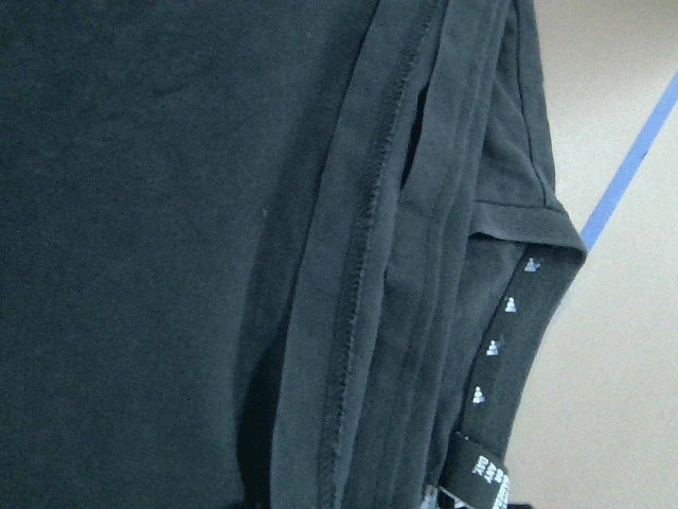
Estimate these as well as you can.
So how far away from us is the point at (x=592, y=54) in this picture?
About 9.8 in.
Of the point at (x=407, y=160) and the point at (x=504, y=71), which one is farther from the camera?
The point at (x=504, y=71).
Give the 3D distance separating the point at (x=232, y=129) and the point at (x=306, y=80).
About 1.3 in.
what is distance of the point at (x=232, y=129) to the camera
About 6.1 in.
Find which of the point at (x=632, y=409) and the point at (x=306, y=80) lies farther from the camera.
The point at (x=632, y=409).
